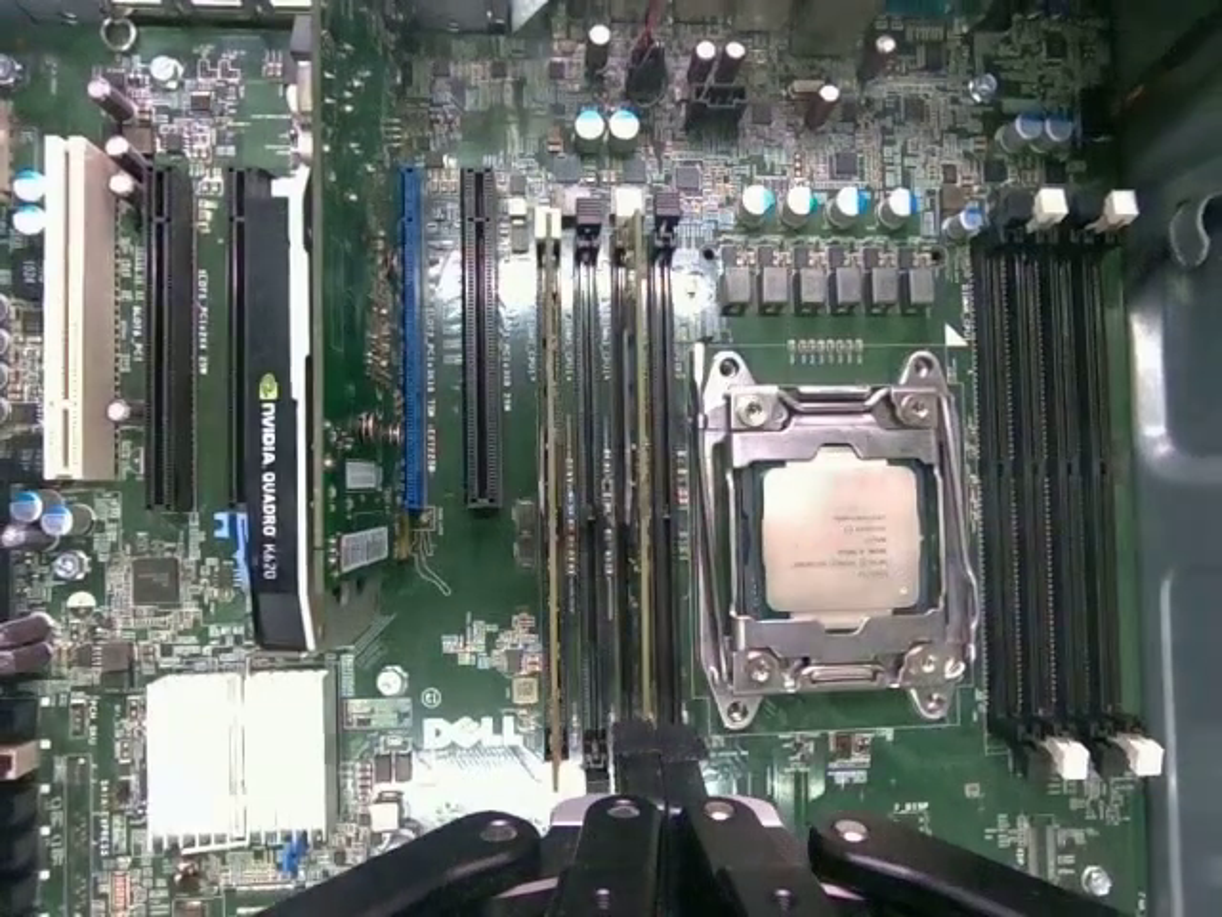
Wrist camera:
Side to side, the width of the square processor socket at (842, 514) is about 4.4 centimetres.
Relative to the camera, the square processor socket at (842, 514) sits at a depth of 20.4 centimetres.
